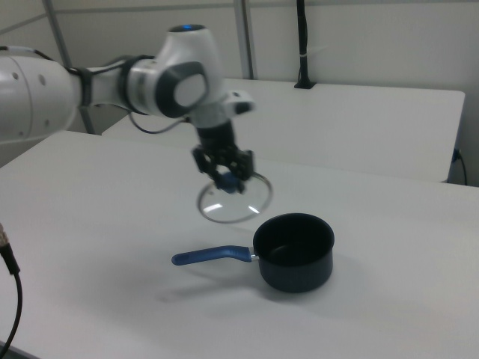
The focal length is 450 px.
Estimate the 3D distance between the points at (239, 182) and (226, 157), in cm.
6.6
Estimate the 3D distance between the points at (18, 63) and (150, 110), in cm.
24.0
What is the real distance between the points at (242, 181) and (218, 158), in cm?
7.0
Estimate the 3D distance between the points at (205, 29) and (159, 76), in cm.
12.9
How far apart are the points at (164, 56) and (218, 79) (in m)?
0.12
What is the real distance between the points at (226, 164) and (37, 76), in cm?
43.5
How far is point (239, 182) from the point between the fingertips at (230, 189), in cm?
4.6
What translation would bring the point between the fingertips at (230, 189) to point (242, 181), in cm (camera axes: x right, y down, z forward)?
2.4, -1.8, -4.3
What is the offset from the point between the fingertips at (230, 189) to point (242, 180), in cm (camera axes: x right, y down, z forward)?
2.6, -2.0, -4.2
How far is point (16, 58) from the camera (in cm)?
57.8
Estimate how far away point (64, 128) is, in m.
0.63
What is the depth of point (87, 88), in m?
0.75
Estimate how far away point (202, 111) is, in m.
0.84
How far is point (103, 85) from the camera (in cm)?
78.0
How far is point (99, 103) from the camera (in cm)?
78.8
